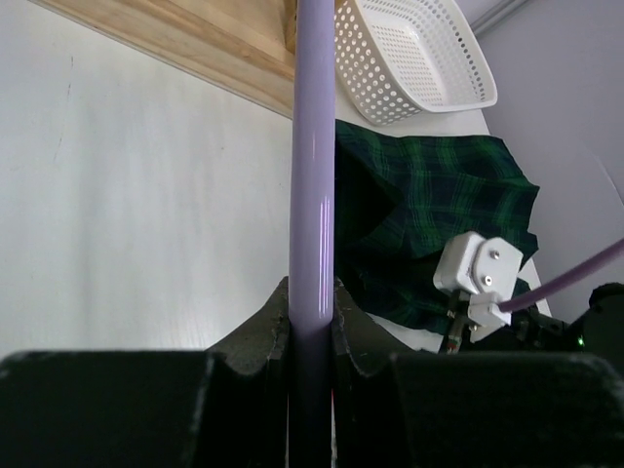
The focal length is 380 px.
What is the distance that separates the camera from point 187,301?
0.292 m

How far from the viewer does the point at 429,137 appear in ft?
1.810

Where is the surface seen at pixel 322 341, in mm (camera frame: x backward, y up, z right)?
(-98, -28, 2)

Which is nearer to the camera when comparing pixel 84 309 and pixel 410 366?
pixel 410 366

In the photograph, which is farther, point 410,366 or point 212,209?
point 212,209

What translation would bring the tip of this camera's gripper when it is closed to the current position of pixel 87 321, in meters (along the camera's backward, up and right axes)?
(-0.096, -0.041, -0.146)

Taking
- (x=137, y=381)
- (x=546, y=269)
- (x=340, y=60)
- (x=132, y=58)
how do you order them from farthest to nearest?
1. (x=546, y=269)
2. (x=340, y=60)
3. (x=132, y=58)
4. (x=137, y=381)

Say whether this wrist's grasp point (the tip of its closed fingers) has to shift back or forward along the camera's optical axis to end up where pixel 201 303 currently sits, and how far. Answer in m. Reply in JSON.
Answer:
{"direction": "forward", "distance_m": 0.149}

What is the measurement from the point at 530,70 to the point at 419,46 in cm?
30.2

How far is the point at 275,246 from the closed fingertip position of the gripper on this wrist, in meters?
0.215

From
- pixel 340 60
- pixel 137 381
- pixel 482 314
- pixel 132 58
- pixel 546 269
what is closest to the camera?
pixel 137 381

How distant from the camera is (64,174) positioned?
26.4 centimetres

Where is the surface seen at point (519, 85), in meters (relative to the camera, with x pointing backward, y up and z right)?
(-0.851, 0.328, 0.465)

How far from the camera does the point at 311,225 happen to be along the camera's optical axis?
10.1cm

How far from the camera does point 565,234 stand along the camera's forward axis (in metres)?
0.779

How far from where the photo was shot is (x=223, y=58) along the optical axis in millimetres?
350

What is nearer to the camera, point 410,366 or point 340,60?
point 410,366

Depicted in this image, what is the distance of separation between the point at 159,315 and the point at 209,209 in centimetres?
9.9

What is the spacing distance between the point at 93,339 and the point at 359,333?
0.224 metres

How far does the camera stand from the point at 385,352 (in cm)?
7.6

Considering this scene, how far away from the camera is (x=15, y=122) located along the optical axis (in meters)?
0.254

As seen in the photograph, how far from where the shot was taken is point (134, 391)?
3.2cm

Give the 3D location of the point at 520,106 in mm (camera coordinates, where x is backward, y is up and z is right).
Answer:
(-849, 278, 465)

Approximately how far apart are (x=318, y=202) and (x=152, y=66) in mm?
307

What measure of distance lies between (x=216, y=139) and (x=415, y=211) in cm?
27.3

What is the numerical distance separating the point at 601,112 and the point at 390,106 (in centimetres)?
53.2

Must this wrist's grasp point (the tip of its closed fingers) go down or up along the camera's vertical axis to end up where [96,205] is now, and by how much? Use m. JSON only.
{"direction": "up", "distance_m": 0.036}
